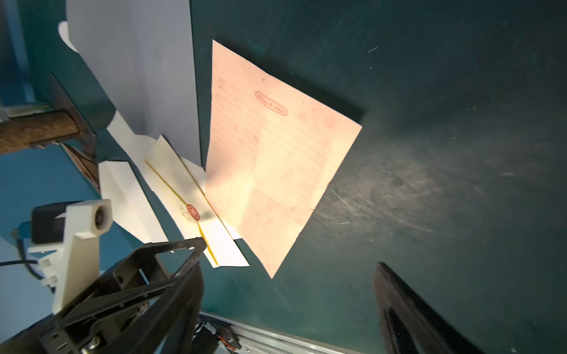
The camera is separated from the surface at (x=487, y=252) by 0.133 meters.
The camera depth at the surface at (x=228, y=187) is 0.250 meters.
Of the surface at (x=227, y=34) and the surface at (x=472, y=186), the lower depth value goes to the surface at (x=472, y=186).
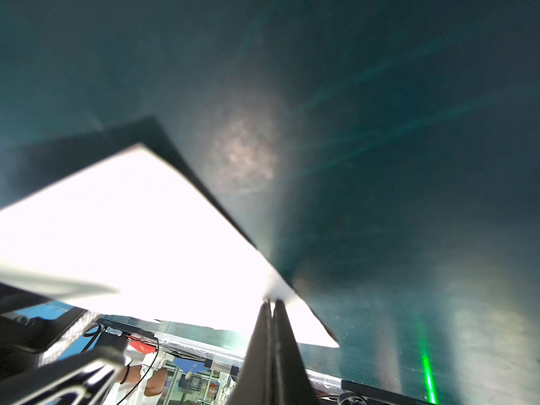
The camera is separated from the surface at (x=150, y=201) by 0.052 meters.
The camera depth at the surface at (x=222, y=252) is 0.066 meters.
Of the surface at (x=513, y=329) and the surface at (x=320, y=141), the lower depth value goes to the surface at (x=320, y=141).
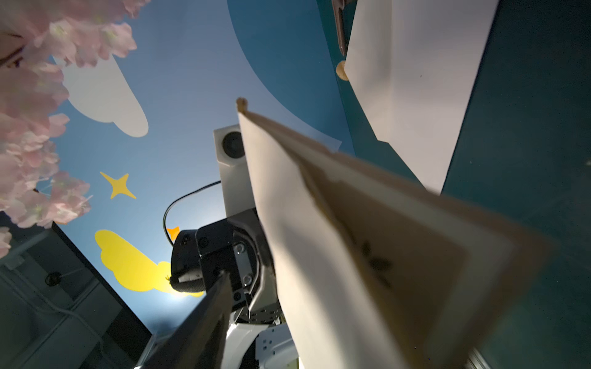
The camera is separated from the surface at (x=363, y=332) by 0.062 meters.
The camera depth at the surface at (x=224, y=32) is 0.509 meters.
Of the surface at (x=489, y=19) and the surface at (x=162, y=40), the lower depth value goes to the surface at (x=489, y=19).
